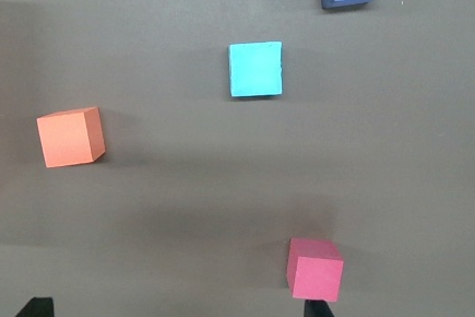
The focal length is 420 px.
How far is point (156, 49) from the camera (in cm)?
54.5
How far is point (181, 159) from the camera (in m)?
0.57
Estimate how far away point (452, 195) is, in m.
0.57
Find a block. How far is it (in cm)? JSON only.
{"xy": [71, 138], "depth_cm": 51.2}
